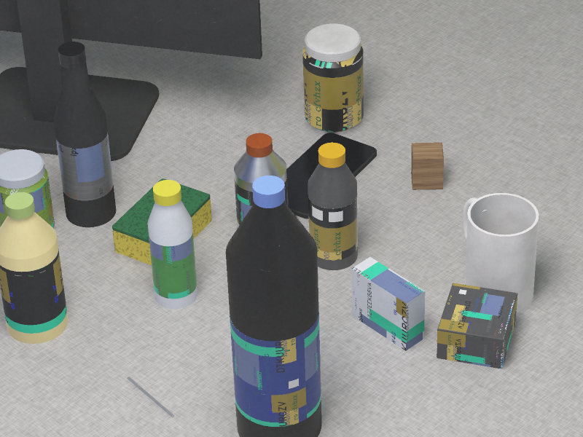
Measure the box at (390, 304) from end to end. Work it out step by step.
Real size ≈ 9.3 cm
Edge pixels: (352, 279), (423, 326)
Size in the image = sqrt((423 - 352)^2 + (326 - 279)^2) = 85 px
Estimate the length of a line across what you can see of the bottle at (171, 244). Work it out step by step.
Real size ≈ 4.7 cm
Edge pixels: (150, 246), (193, 242)
Size in the image = sqrt((193 - 150)^2 + (246 - 242)^2) = 43 px
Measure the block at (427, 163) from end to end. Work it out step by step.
Real size ≈ 5.5 cm
Edge pixels: (427, 143), (427, 189)
Size in the image = 189 - 143 = 46 px
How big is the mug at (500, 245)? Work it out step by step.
Real size ≈ 10.7 cm
Edge pixels: (500, 193), (500, 290)
Size in the image = 290 - 193 = 97 px
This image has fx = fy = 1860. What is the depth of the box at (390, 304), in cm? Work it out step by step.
Depth = focal length * real size / size in the image = 1860 * 9.3 / 85 = 203.5 cm
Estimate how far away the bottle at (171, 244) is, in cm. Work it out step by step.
Depth = focal length * real size / size in the image = 1860 * 4.7 / 43 = 203.3 cm
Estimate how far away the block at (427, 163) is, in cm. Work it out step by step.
Depth = focal length * real size / size in the image = 1860 * 5.5 / 46 = 222.4 cm
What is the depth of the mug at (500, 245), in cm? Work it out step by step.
Depth = focal length * real size / size in the image = 1860 * 10.7 / 97 = 205.2 cm
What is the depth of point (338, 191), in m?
2.056
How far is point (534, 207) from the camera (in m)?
2.020
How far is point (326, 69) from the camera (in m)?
2.271
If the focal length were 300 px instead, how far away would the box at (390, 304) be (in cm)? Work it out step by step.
Depth = focal length * real size / size in the image = 300 * 9.3 / 85 = 32.8 cm
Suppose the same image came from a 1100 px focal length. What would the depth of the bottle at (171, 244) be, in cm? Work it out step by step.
Depth = focal length * real size / size in the image = 1100 * 4.7 / 43 = 120.2 cm
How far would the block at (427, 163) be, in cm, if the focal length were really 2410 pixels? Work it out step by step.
Depth = focal length * real size / size in the image = 2410 * 5.5 / 46 = 288.2 cm
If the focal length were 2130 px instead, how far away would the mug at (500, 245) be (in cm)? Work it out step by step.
Depth = focal length * real size / size in the image = 2130 * 10.7 / 97 = 235.0 cm
